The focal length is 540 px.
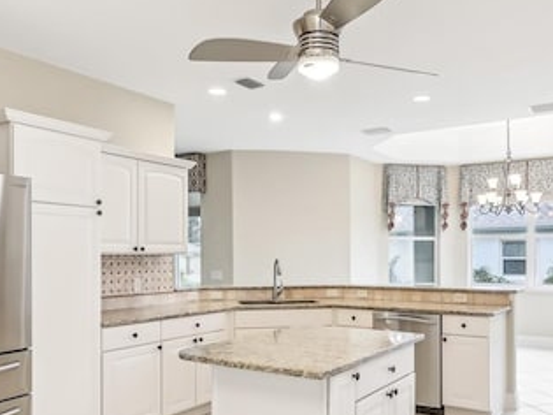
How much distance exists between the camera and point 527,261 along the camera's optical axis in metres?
7.57

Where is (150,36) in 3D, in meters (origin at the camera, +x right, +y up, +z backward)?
(-0.77, 1.04, -3.48)

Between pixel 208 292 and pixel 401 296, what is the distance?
1.76 m

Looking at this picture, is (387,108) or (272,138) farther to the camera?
(272,138)

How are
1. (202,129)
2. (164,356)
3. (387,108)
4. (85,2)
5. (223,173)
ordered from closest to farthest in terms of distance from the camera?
1. (85,2)
2. (164,356)
3. (387,108)
4. (202,129)
5. (223,173)

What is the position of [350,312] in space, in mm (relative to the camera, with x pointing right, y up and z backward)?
(652, -919, -4633)

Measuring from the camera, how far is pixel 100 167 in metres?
3.64

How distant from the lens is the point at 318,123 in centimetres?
576

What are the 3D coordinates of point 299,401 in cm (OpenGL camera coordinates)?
(9, -77, -209)

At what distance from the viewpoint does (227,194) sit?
7.03m

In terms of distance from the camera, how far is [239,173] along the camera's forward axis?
7.04 m

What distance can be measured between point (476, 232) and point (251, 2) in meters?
6.13

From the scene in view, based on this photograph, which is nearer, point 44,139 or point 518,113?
point 44,139

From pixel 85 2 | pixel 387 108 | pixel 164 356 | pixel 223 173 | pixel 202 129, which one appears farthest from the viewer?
pixel 223 173

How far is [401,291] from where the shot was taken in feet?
15.6

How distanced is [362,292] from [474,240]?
12.4 ft

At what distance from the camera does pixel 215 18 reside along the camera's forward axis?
319 centimetres

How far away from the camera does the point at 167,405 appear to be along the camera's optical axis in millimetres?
3916

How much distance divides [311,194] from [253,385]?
5.12 m

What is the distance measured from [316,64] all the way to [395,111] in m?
3.04

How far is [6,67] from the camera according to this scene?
3.78 m

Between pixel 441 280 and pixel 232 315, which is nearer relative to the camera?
pixel 232 315

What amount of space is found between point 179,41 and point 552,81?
2842 millimetres
